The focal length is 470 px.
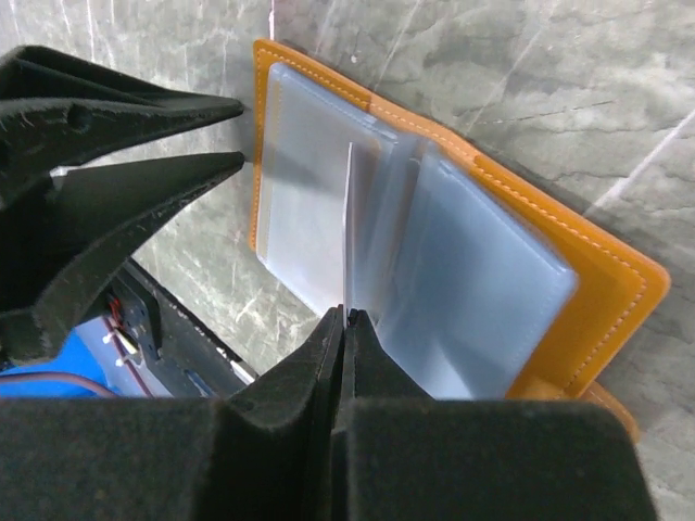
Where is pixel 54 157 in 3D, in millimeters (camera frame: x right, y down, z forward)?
(-84, -30, 138)

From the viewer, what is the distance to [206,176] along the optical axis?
0.204m

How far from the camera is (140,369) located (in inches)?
19.74

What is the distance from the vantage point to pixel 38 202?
176mm

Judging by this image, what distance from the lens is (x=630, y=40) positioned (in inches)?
3.96

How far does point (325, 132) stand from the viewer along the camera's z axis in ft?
0.545

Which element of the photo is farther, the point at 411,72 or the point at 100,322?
the point at 100,322

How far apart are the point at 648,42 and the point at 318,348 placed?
0.098 m

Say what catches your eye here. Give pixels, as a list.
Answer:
- thin clear leaf [349, 217]

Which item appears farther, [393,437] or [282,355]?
[282,355]

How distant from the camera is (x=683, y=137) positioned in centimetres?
10.0

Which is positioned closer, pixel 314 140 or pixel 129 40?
pixel 314 140

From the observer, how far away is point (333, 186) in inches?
6.76

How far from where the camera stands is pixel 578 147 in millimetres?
117

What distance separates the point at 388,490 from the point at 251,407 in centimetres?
4.7

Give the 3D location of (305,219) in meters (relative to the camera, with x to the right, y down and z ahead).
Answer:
(-0.017, -0.016, 0.191)

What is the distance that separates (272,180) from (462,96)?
3.66 inches

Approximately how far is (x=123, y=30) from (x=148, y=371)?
0.337m
